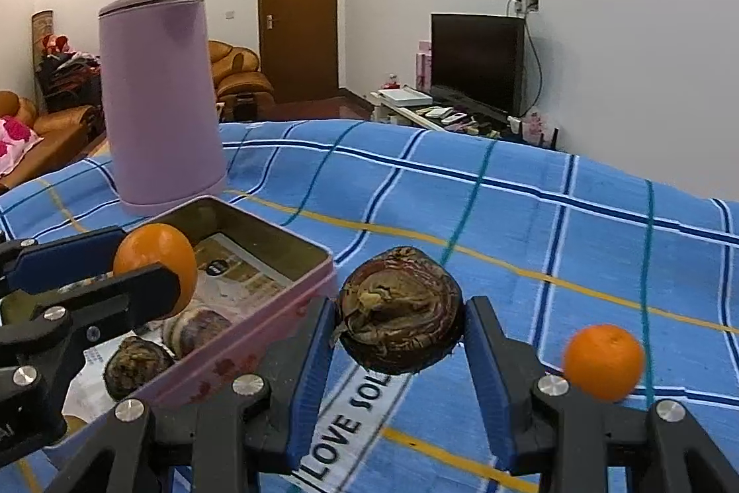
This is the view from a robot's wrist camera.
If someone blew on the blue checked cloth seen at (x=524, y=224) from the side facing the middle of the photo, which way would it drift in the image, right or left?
right
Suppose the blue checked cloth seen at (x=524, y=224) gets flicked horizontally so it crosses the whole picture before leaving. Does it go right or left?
left
